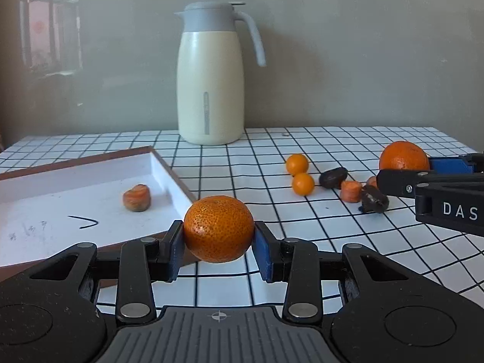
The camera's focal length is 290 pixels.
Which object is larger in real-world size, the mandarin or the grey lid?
the grey lid
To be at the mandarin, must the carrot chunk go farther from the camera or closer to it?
closer
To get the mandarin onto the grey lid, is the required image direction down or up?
up
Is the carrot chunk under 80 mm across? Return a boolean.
true
